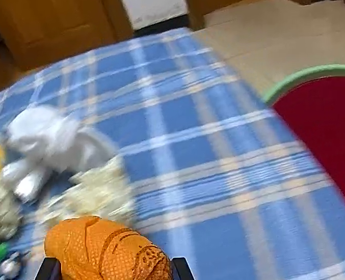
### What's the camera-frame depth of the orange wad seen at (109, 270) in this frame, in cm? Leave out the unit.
10.0

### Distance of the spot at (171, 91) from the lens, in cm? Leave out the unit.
32.9

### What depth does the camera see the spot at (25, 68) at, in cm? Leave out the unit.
211.5

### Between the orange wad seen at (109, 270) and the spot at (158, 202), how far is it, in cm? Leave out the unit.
11.9

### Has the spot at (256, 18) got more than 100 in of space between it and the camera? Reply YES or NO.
NO.

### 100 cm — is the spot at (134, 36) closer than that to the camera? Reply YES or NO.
NO.

